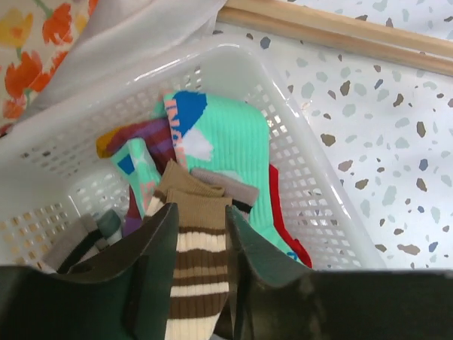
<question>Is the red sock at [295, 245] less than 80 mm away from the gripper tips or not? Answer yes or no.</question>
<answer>No</answer>
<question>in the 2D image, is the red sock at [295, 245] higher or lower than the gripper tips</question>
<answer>In the 2D image, the red sock at [295, 245] appears lower than the gripper tips.</answer>
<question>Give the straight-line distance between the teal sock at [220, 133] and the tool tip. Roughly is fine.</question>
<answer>About 116 mm from the teal sock at [220, 133].</answer>
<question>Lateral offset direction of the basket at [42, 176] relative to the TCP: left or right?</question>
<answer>Left.</answer>
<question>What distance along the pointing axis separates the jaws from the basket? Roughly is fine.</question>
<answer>Roughly 88 mm ahead of the tips.</answer>
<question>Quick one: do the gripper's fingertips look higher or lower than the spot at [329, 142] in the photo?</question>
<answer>The gripper's fingertips are lower in the photo.</answer>
